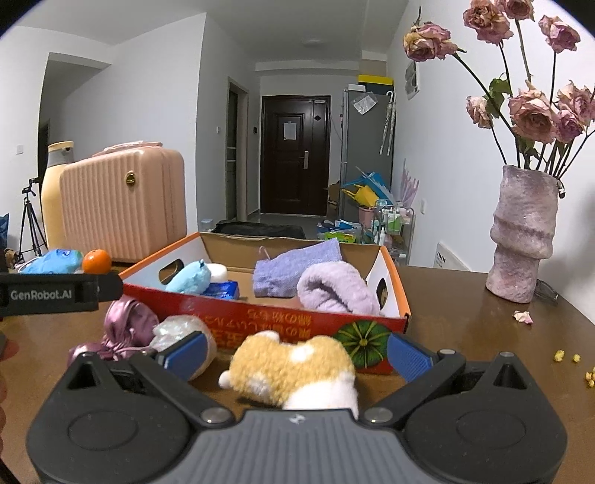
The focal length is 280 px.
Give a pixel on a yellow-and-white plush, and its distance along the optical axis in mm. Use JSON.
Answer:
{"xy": [294, 369], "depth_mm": 197}

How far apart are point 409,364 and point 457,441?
2.74 inches

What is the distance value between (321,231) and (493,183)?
228.2 centimetres

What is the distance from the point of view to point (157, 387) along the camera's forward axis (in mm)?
64

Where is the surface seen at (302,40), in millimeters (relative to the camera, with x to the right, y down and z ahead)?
(49, -3061, 2769)

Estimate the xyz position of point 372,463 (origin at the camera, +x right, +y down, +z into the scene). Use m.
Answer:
(0.014, 0.036, 0.041)

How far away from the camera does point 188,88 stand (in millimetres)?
2197

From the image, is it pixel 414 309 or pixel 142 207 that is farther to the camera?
pixel 142 207

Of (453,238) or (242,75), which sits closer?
(453,238)

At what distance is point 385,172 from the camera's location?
107.42 inches

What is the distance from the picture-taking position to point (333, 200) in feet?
14.59

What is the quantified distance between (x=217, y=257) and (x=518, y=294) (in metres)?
0.56

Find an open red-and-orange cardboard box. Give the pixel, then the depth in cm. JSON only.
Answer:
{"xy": [283, 320], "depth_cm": 24.7}

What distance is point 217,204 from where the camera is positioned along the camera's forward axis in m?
3.20

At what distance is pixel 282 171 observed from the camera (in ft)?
15.01

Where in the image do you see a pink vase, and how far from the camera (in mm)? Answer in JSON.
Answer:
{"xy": [523, 235], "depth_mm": 349}

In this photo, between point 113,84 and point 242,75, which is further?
point 242,75

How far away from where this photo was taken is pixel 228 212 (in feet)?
12.20

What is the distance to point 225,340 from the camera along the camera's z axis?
27.1 cm

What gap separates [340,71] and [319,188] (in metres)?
2.12
